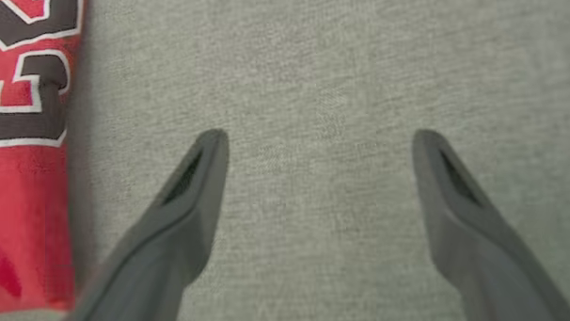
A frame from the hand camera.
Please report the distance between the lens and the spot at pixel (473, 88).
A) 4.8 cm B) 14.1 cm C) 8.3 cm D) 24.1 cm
B) 14.1 cm
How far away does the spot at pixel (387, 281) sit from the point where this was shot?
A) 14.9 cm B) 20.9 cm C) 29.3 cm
A) 14.9 cm
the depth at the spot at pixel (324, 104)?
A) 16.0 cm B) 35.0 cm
A) 16.0 cm
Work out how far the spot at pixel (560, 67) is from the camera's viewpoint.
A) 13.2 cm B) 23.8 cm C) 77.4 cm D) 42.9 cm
A) 13.2 cm
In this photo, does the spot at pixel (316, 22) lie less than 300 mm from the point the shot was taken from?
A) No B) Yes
B) Yes
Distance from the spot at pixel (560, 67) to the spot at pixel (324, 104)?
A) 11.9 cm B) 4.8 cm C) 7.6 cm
C) 7.6 cm
